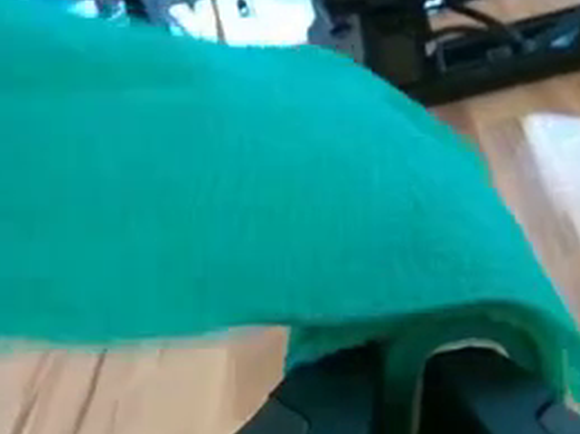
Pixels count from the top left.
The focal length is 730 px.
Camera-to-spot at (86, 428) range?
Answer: 16.6 inches.
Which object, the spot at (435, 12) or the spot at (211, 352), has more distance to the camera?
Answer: The spot at (435, 12).
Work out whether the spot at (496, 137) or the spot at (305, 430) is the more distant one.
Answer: The spot at (496, 137).
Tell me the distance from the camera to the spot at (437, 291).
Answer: 3.6 inches.
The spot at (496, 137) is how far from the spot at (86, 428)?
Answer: 13.5 inches.
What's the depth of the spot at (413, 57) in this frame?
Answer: 22.3 inches.
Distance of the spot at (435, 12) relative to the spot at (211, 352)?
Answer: 15.3 inches.
